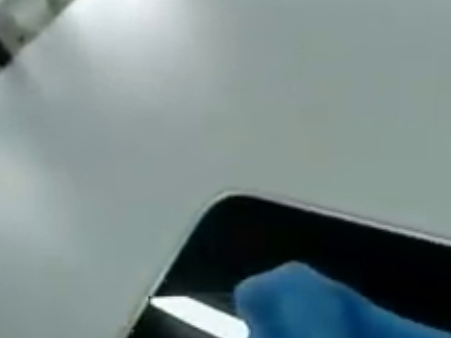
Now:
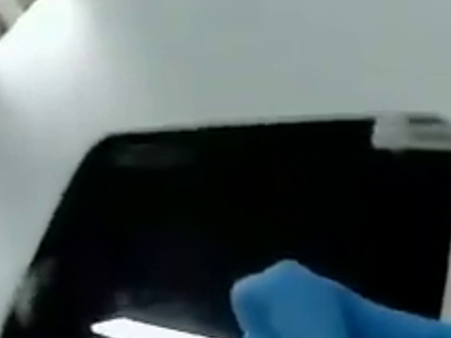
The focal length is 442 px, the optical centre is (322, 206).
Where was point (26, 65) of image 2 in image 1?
[109, 26]
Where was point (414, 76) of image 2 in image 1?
out of view
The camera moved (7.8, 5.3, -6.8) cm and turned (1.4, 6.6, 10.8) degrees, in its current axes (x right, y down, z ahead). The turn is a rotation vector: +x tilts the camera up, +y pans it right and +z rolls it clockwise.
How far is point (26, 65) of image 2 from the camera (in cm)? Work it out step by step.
Same point in image 1: (109, 26)
Lens distortion: too large to triangulate
Estimated depth ≈ 44.9 cm
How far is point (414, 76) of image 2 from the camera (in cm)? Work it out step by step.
Same point in image 1: out of view, so can't triangulate
Estimated depth ≈ 21.3 cm
